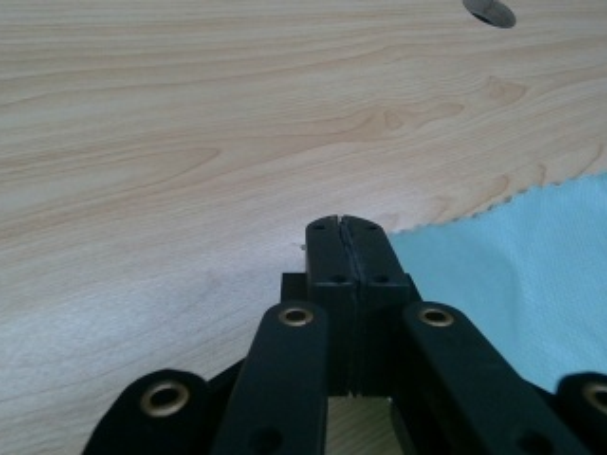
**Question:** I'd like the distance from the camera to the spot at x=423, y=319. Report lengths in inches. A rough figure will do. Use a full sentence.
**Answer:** In camera coordinates, the spot at x=423, y=319 has a depth of 3 in.

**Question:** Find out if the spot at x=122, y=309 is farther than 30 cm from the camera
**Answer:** no

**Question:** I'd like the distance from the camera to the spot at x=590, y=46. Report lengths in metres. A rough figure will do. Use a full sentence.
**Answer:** The spot at x=590, y=46 has a depth from the camera of 0.36 m.

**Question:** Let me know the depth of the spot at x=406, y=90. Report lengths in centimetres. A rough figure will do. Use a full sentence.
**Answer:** Seen from the camera, the spot at x=406, y=90 lies at a depth of 26 cm.

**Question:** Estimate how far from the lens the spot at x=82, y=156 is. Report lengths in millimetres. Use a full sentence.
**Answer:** Seen from the camera, the spot at x=82, y=156 lies at a depth of 180 mm.

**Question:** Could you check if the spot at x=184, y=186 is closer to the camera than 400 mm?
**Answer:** yes

